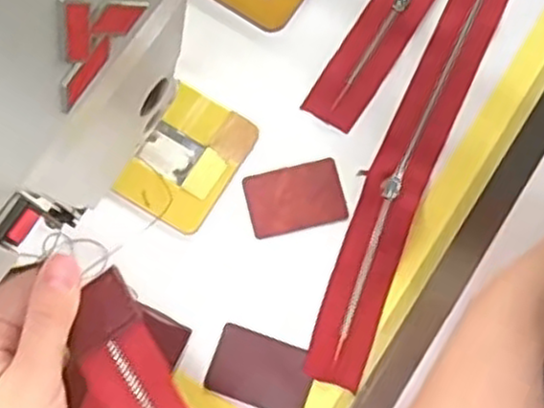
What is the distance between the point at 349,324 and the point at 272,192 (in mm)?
81

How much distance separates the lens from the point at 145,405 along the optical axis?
0.301 meters

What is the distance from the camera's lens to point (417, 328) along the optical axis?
398mm

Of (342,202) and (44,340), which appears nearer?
(44,340)

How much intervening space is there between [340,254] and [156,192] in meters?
0.103

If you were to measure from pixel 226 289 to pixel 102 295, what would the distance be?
93mm

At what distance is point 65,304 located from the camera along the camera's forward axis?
0.302 meters

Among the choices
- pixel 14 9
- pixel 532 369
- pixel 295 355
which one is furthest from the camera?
pixel 295 355

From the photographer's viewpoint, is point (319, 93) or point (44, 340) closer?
point (44, 340)

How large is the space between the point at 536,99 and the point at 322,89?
122mm

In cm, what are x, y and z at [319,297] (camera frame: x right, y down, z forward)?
(2.5, 4.9, 39.0)

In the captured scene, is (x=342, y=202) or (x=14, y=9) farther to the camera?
(x=342, y=202)

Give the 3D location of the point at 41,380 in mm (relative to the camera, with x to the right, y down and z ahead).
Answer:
(-91, 70, 296)

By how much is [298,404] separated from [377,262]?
8.4 cm

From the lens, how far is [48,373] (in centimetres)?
29.7

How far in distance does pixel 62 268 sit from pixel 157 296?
0.089m

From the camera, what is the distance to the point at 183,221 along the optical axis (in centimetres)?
39.2

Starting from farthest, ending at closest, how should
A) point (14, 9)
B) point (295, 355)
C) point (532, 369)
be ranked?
point (295, 355)
point (532, 369)
point (14, 9)

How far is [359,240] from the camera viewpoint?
1.306ft

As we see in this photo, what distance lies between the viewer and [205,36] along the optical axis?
1.376 feet

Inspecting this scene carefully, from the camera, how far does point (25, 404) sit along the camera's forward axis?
292 mm

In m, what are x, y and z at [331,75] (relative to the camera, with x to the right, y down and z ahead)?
(0.034, -0.073, 0.418)

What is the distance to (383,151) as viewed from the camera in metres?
0.409
